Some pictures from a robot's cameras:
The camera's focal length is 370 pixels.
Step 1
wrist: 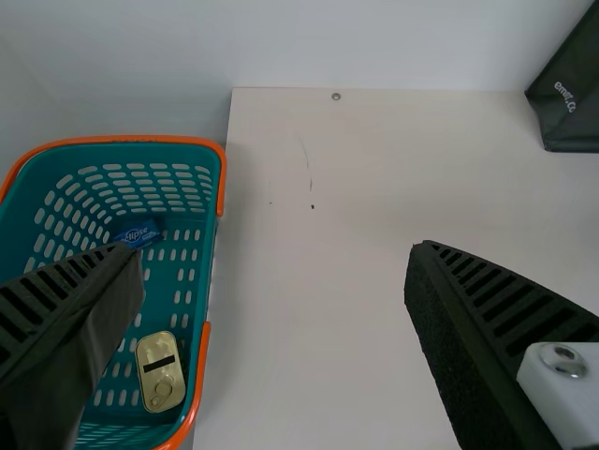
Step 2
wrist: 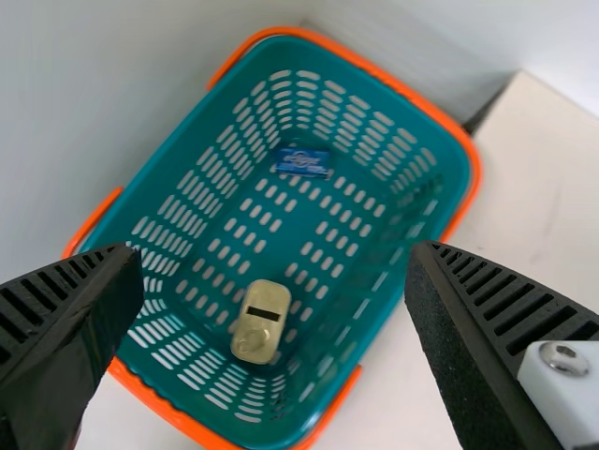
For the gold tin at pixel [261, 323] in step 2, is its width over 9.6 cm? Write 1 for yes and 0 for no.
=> 0
